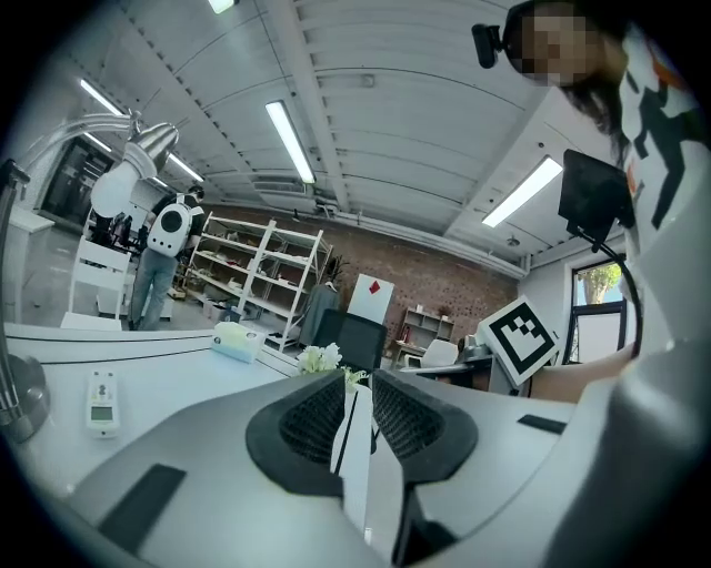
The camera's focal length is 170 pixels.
which of the point at x=236, y=350 and the point at x=382, y=184 does the camera see from farther away
Format: JSON

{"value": "point at x=382, y=184"}

Who's farther from the camera here, the point at x=209, y=263 or the point at x=362, y=438? Format: JSON

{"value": "point at x=209, y=263"}

Estimate the camera's range to the point at x=469, y=232. Answer in m. Format: JSON

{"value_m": 2.58}

What's the depth of the point at x=264, y=363 in this frame (m)? Format: JSON

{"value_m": 0.43}

How far is the point at x=264, y=363 located from the point at x=382, y=184 (m)? Format: JSON

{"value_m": 2.59}

Could you estimate how far the point at x=420, y=293 is from the camera (m)? Format: JSON

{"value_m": 2.83}

In three-dimensional space, how far apart are the point at x=469, y=232 and the point at x=420, y=293 (m)? Format: JSON

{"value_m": 1.42}

The point at x=209, y=263 is how far from the point at x=362, y=438 (m)? Format: JSON

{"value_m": 4.39}

